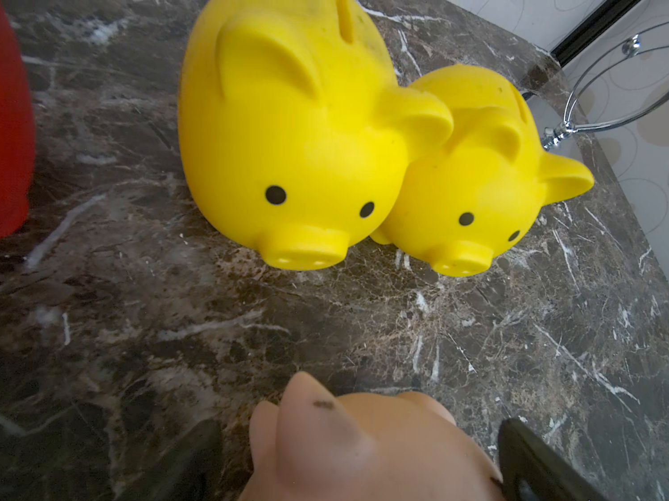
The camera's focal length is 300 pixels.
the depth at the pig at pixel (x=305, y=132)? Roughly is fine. Measured from the camera, the pig at pixel (x=305, y=132) is 10 cm away.
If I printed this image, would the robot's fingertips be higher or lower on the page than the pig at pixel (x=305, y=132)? The robot's fingertips are lower in the image.
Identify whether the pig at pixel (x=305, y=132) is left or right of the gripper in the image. To grasp the pig at pixel (x=305, y=132), the jaws have to slide left.
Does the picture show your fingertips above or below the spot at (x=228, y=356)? The fingertips appear below the spot at (x=228, y=356) in the picture.
